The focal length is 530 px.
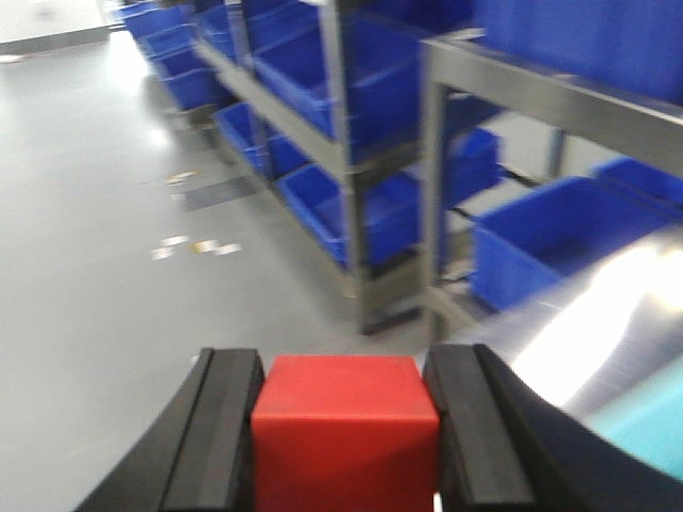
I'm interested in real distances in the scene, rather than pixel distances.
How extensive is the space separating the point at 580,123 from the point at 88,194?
214.0cm

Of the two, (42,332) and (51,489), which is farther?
(42,332)

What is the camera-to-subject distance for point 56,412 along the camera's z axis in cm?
138.9

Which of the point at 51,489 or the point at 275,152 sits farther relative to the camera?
the point at 275,152

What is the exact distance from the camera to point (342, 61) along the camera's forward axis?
1105mm

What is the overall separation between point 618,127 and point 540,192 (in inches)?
20.45

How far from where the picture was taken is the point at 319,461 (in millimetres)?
96

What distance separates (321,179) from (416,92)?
0.620 metres

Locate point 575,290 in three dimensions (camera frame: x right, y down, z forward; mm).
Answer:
(201, 44, 458)

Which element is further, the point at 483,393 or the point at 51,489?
the point at 51,489

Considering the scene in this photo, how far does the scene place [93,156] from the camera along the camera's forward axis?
103.38 inches

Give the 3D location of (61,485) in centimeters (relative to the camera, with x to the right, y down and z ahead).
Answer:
(-64.1, 56.5, 122.0)

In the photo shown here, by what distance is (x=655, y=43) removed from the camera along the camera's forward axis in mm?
623

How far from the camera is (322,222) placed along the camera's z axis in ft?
5.830

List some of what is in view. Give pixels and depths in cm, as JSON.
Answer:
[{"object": "red cube", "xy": [344, 432], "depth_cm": 9.5}]

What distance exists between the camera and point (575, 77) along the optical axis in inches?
27.72

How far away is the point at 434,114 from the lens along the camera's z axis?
940 millimetres

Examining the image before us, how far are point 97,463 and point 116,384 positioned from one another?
23.6cm
